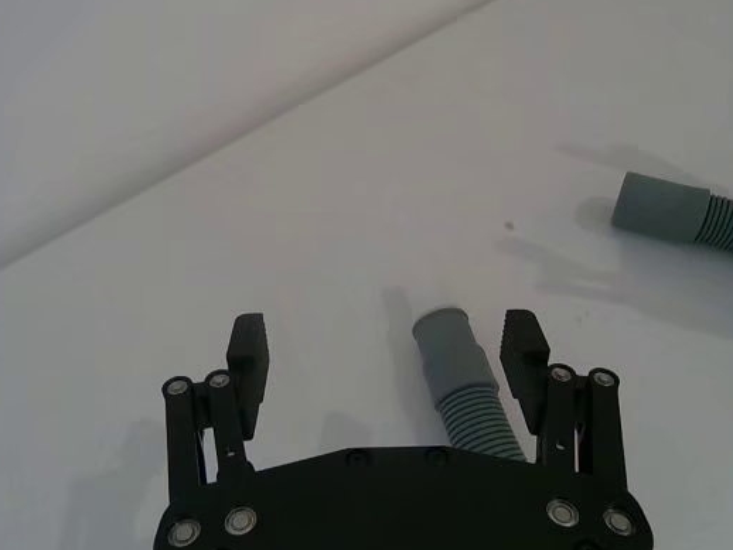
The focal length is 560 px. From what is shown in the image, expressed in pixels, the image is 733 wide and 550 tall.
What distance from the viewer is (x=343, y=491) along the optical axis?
0.330 feet

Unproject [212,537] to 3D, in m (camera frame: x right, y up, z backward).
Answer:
(-0.027, -0.046, -0.097)

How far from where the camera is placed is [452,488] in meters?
0.10

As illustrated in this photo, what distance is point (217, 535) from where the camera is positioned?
0.10m

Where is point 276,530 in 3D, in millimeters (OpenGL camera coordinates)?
(-16, -44, -97)

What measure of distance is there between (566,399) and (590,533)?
45 millimetres

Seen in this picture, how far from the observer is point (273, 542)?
0.10m

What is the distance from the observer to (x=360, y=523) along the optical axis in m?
0.10

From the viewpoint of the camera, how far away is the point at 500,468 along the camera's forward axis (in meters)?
0.10

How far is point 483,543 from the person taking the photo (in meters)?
0.09

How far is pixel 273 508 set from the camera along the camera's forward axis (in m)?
0.10

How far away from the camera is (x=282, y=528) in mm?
97

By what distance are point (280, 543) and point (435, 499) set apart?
2.7cm

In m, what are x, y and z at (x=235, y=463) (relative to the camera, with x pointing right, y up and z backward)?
(-0.029, -0.041, -0.122)
